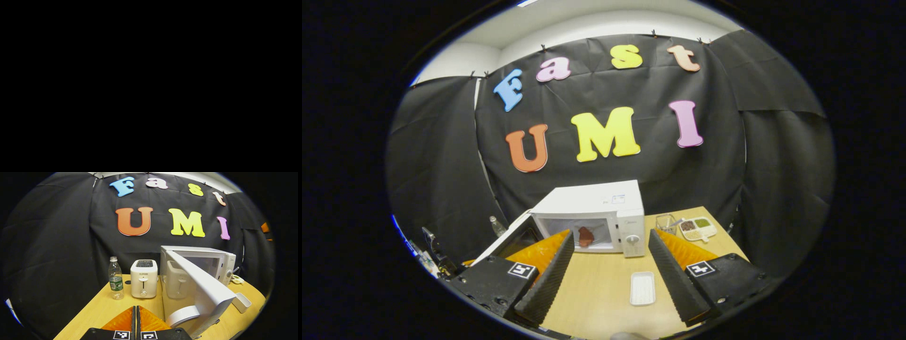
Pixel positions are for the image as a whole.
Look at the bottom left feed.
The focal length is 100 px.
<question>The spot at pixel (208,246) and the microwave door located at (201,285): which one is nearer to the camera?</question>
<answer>The microwave door located at (201,285).</answer>
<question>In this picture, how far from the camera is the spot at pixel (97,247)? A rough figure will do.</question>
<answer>0.68 meters.</answer>
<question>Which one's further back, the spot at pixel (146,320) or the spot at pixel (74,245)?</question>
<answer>The spot at pixel (74,245).</answer>
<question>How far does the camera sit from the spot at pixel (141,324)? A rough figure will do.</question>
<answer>0.07 meters.</answer>
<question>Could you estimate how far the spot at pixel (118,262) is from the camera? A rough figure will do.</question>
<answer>0.72 meters.</answer>
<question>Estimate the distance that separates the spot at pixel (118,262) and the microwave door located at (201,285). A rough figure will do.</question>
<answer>0.69 meters.</answer>
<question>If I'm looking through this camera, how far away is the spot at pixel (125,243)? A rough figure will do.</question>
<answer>0.71 meters.</answer>
